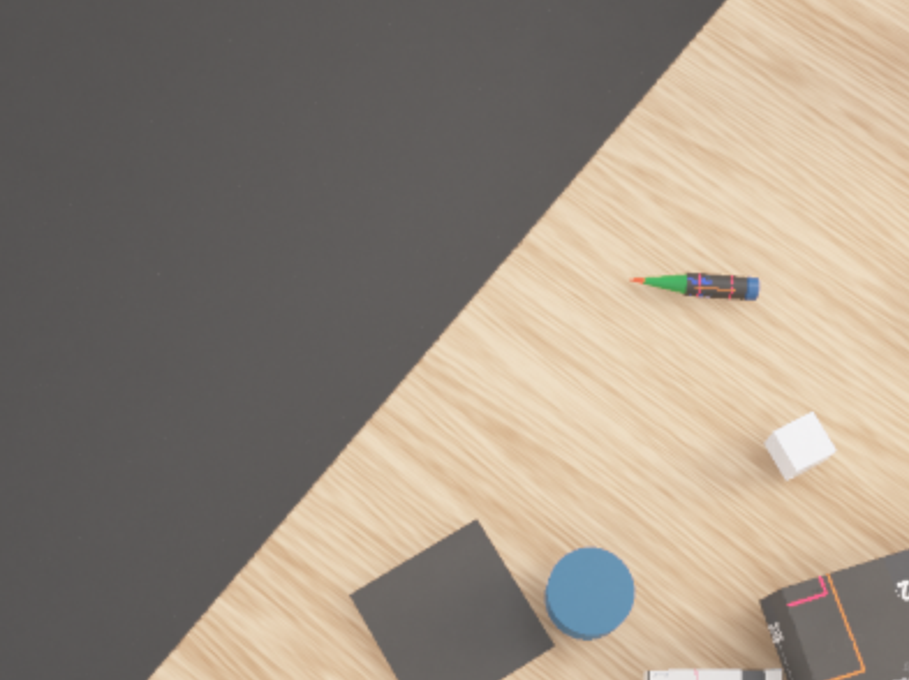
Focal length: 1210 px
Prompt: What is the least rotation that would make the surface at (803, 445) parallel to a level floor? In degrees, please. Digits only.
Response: 0

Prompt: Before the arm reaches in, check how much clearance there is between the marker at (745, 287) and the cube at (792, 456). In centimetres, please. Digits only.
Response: 9

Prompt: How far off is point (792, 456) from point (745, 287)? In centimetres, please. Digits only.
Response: 13

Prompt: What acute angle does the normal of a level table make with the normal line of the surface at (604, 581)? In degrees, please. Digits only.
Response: 0

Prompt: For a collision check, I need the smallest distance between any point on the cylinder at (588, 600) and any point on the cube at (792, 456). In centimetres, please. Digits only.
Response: 13

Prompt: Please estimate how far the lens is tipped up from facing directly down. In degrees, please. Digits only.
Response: 19

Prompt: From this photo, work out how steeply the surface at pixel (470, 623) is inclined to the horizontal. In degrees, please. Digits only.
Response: 0

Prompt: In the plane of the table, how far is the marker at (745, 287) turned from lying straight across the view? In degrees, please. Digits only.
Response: 5

